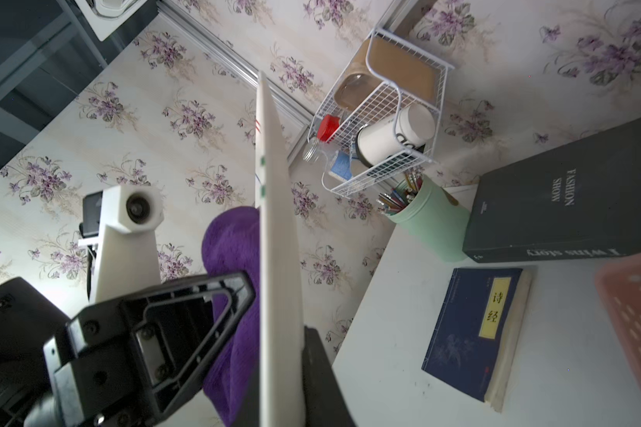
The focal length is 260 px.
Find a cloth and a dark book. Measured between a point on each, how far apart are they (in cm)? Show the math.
Cloth: pixel (232, 234), depth ≈ 15.4 cm
Dark book: pixel (469, 356), depth ≈ 39.3 cm
Offset across the image ≈ 37.0 cm
Depth offset = 39.3 − 15.4 = 23.9 cm
Total distance = √(offset across the image² + depth offset²) = √(37.0² + 23.9²) = 44.0 cm
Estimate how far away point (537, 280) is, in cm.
38.0
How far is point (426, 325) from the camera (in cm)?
50.6
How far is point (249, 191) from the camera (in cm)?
76.5
